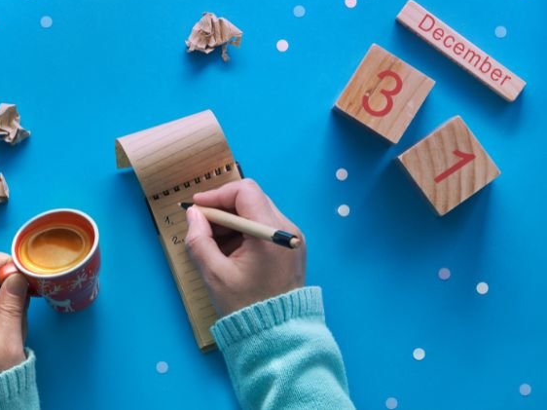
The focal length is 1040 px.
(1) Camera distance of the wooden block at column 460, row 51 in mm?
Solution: 850
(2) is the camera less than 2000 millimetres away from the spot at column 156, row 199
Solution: yep
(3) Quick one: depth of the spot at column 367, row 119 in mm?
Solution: 816
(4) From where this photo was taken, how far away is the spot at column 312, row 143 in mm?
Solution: 841
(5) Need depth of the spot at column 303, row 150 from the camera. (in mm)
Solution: 839
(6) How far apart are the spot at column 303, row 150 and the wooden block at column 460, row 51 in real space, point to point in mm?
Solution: 154
